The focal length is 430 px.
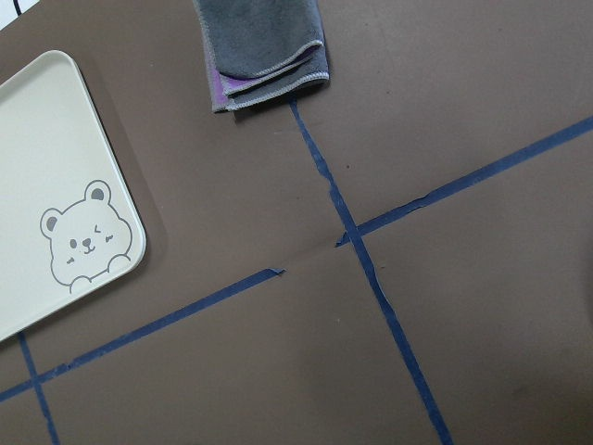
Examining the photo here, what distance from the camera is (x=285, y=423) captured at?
1.298 ft

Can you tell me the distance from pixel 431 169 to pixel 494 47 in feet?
0.37

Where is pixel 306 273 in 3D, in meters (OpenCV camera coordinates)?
(0.008, 0.048, 0.395)

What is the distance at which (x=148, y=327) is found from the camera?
17.33 inches

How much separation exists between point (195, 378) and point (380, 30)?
373 mm

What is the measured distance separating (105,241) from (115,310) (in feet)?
0.24

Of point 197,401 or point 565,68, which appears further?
point 197,401

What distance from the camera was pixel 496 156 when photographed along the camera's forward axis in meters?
0.35

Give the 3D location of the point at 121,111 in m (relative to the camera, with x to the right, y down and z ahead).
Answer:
(-0.189, -0.118, 0.460)

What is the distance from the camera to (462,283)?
0.36 meters

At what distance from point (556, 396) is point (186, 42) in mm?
463

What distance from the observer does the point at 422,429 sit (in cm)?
36.1

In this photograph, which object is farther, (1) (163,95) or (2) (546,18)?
(1) (163,95)

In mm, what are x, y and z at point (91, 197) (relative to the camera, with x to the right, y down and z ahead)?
(-224, -25, 465)

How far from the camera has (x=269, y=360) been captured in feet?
1.32

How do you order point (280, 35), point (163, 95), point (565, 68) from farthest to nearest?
point (163, 95) → point (280, 35) → point (565, 68)

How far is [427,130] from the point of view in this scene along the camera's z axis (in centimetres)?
37.0

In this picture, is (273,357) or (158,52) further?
(158,52)

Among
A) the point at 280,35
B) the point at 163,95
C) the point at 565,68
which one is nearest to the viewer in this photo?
the point at 565,68

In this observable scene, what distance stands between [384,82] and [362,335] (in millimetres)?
225

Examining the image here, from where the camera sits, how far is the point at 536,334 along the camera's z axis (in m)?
0.34

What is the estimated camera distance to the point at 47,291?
18.78 inches

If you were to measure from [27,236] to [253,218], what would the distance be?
0.912 feet
